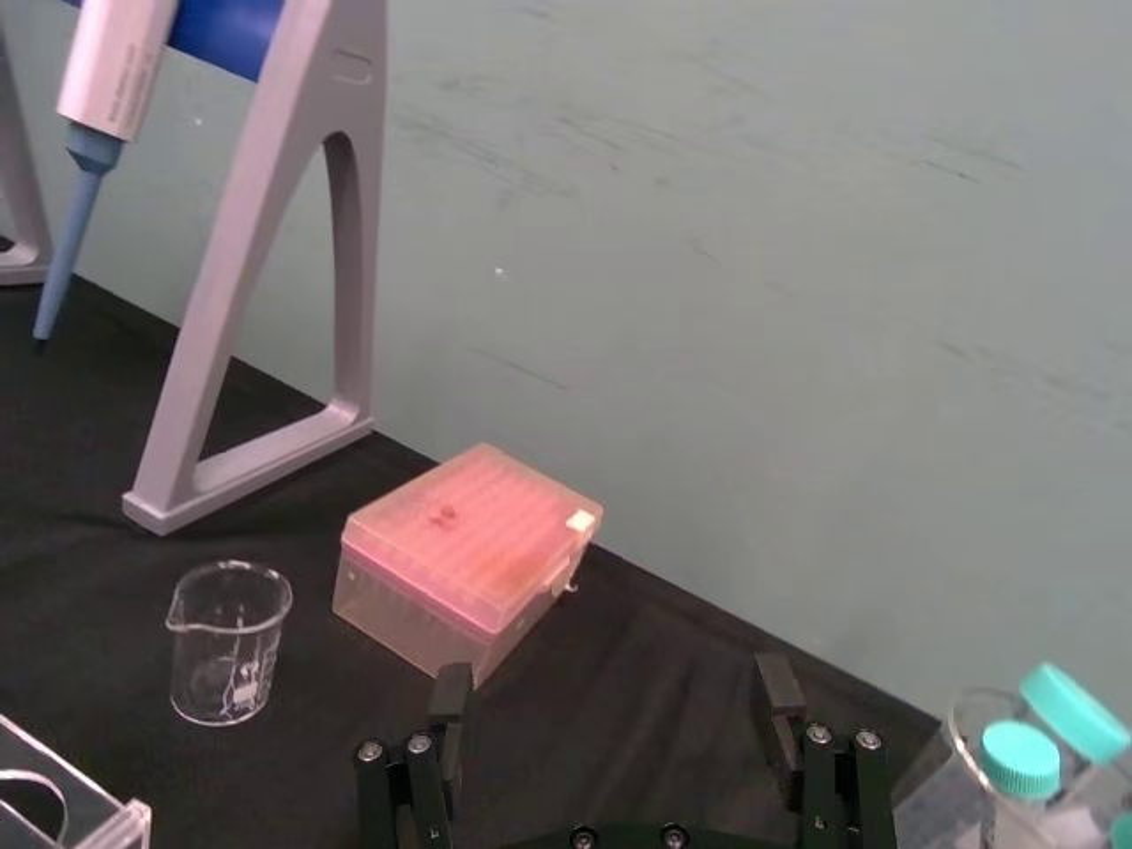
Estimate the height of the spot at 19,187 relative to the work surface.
roughly 63mm

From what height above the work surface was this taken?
roughly 245mm

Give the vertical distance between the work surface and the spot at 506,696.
roughly 0mm

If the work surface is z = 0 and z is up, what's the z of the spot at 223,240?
roughly 138mm

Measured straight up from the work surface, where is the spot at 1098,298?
roughly 227mm

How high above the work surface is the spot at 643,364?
roughly 25mm

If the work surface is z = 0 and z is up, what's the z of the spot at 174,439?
roughly 48mm

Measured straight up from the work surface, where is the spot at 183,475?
roughly 31mm

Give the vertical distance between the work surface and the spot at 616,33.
roughly 290mm

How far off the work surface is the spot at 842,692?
roughly 0mm

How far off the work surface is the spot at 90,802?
roughly 72mm

